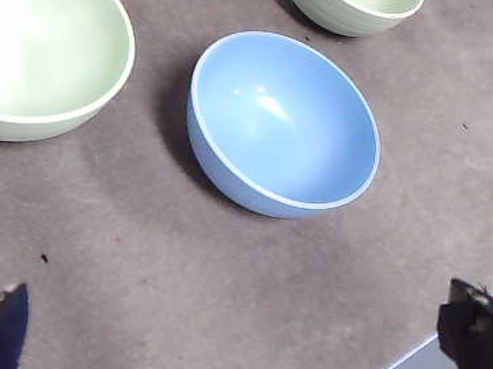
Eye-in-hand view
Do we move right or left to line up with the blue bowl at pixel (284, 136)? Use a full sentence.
The lateral correction needed for the blue bowl at pixel (284, 136) is to the right.

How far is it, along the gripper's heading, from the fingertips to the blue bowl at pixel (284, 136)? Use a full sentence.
The remaining forward travel before the fingers are even with the blue bowl at pixel (284, 136) is 12.6 inches.

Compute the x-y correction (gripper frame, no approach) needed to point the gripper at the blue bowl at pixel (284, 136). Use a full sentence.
The gripper should go 1.3 inches to the right and 2.3 inches down.

